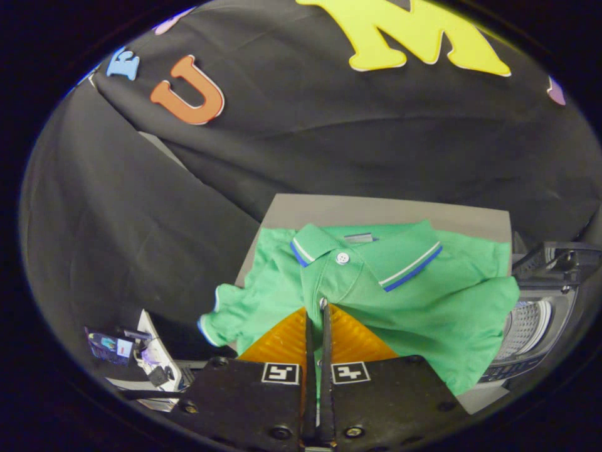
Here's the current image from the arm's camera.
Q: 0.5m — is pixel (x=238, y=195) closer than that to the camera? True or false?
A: false
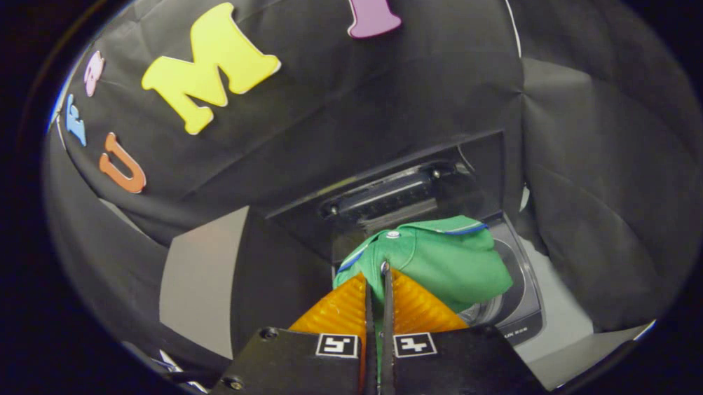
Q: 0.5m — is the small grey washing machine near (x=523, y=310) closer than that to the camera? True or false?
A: true
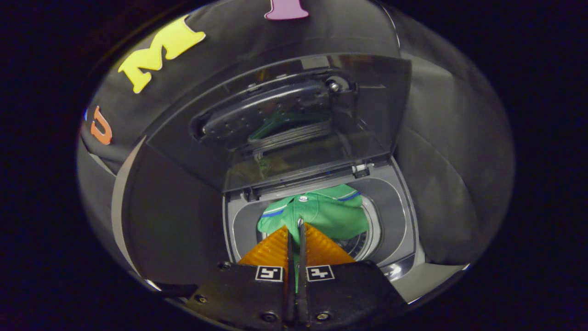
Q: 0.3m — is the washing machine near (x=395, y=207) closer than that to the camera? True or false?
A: true
